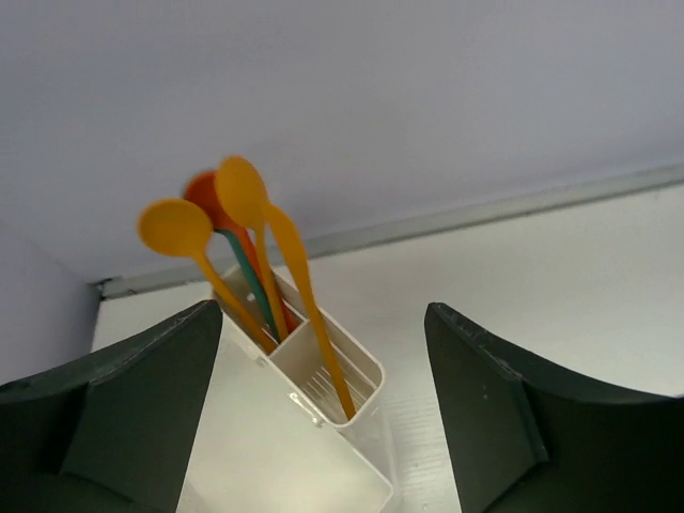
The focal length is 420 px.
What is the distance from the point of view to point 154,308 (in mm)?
453

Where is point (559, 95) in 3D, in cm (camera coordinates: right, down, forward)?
(18.5, -13.9, 34.4)

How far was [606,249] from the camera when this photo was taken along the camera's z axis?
1.285 ft

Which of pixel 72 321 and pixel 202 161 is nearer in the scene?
pixel 202 161

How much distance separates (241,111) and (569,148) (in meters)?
0.305

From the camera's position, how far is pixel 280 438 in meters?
0.355

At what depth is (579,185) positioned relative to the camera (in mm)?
435

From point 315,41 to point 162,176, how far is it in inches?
7.26

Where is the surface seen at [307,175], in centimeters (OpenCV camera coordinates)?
(-2.9, -8.2, 39.3)

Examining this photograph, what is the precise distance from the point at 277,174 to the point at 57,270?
0.924ft

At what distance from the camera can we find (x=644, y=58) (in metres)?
0.324

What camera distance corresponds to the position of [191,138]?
1.133 ft

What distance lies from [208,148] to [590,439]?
1.162ft

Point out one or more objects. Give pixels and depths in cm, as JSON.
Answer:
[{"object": "containers", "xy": [300, 471], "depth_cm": 33.9}]

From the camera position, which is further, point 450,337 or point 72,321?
point 72,321

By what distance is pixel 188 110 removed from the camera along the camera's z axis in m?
0.323

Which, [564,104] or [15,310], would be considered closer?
[564,104]

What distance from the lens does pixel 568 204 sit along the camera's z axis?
426 millimetres
